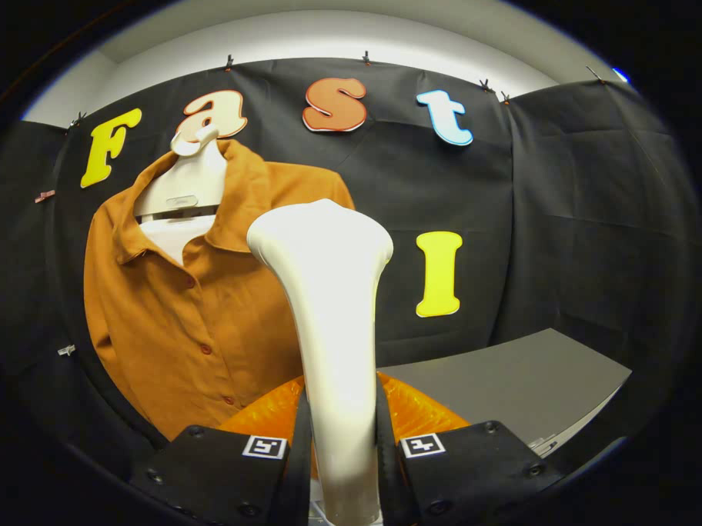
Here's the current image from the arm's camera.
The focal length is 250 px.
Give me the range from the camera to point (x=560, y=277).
70.9 cm
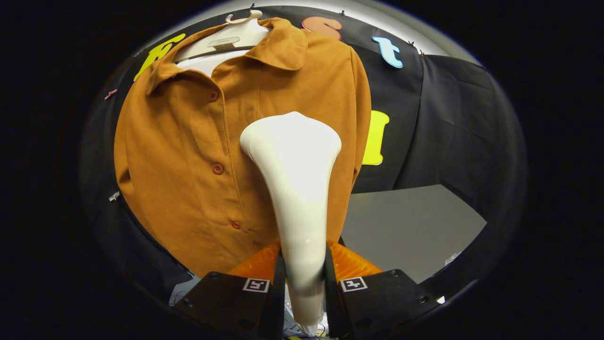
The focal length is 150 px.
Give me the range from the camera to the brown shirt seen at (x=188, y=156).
14.5 cm
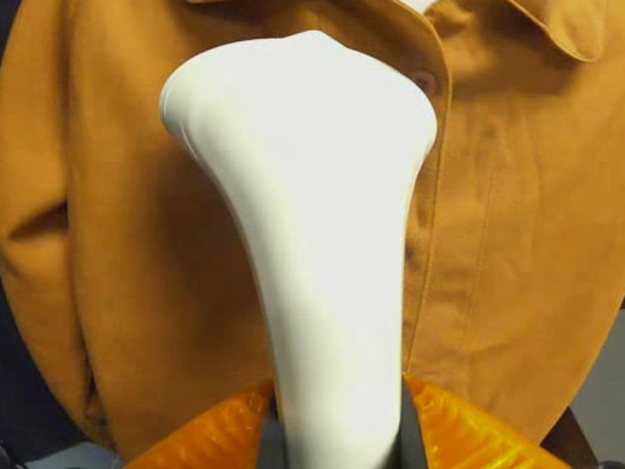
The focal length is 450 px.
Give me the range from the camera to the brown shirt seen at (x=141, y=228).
21.5 cm
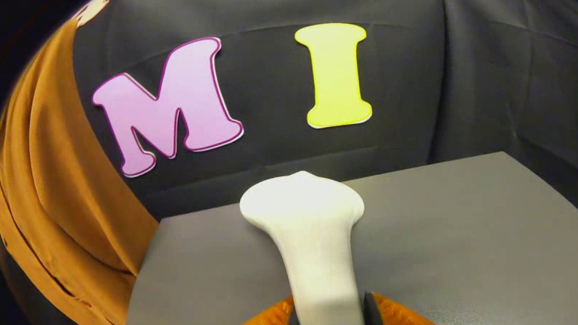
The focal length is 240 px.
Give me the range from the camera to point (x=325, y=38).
50.2 cm
